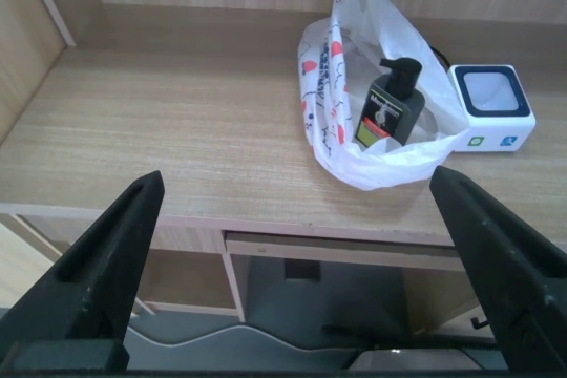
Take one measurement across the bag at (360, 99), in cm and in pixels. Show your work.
Physical size ≈ 19.9 cm
Edges: (305, 129), (437, 60)
Apparent size = sqrt((437 - 305)^2 + (129 - 60)^2) = 149 px
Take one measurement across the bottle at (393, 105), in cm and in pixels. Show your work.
Physical size ≈ 6.2 cm
Edges: (366, 97), (419, 114)
Apparent size = sqrt((419 - 366)^2 + (114 - 97)^2) = 56 px
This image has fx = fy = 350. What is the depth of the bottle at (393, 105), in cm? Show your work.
Depth = focal length * physical size / apparent size = 350 * 6.2 / 56 = 38.8 cm
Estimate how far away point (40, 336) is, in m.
0.07
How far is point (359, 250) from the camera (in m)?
0.47
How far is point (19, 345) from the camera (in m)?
0.07
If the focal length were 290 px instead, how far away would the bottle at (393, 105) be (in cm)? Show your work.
Depth = focal length * physical size / apparent size = 290 * 6.2 / 56 = 32.1 cm
